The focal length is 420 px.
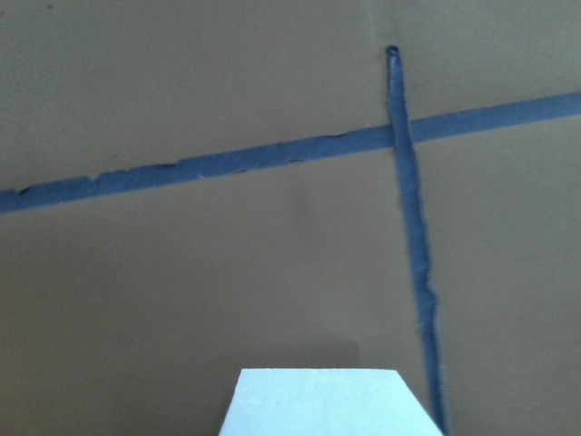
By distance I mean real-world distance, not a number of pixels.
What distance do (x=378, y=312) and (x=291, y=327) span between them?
0.037 meters

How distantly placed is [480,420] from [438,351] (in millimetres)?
33

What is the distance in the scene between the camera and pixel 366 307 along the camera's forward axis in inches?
6.99

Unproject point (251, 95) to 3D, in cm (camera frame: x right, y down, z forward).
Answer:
(-1.7, -5.4, 18.2)

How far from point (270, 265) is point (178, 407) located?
0.230 feet

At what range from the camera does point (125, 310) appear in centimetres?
17.8

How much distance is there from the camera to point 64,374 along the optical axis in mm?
176

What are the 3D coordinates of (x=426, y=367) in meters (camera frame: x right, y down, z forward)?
(0.057, 0.061, 0.177)

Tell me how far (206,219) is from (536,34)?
0.537 feet

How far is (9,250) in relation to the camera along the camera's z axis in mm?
179

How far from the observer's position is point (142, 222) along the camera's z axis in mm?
179

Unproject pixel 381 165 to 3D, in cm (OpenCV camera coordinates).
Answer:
(3.9, -2.3, 18.0)

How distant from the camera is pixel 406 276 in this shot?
0.178 meters

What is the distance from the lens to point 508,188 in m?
0.180

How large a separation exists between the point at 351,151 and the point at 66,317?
5.49 inches

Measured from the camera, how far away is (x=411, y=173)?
18.0 cm

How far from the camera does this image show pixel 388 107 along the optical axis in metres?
0.182

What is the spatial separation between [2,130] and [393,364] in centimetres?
19.5
